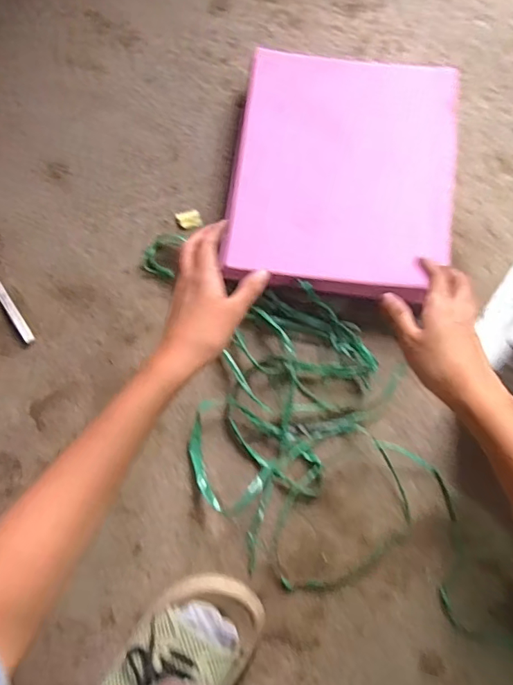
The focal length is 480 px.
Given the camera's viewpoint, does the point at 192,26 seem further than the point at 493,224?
Yes

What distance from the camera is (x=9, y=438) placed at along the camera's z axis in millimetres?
532

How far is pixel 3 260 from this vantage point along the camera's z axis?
1.905ft

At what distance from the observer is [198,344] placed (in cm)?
36.1

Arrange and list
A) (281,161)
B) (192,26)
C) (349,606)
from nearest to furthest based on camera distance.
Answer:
(349,606) < (281,161) < (192,26)

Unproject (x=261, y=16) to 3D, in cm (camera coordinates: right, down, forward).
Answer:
(0.7, -45.1, 67.9)

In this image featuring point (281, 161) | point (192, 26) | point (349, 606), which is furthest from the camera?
point (192, 26)

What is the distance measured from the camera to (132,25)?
67.1 centimetres

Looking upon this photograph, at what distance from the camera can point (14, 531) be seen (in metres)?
0.284

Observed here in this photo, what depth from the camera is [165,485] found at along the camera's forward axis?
52.1 centimetres

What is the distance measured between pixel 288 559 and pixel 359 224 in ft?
1.231

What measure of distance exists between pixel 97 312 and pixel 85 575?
288 mm

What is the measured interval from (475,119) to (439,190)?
0.590 ft

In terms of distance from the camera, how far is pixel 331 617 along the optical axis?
50.0 centimetres

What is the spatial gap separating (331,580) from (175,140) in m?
0.560

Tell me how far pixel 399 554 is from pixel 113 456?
1.152 ft

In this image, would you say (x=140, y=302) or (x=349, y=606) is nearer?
(x=349, y=606)

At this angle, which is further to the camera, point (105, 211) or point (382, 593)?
point (105, 211)

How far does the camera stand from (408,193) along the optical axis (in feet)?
1.791

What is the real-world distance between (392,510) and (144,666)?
28.8 cm

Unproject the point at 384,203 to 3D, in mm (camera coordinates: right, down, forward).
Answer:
(145, -156, 546)

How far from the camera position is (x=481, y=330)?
555mm

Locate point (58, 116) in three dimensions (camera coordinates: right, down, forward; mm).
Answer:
(-256, -291, 633)
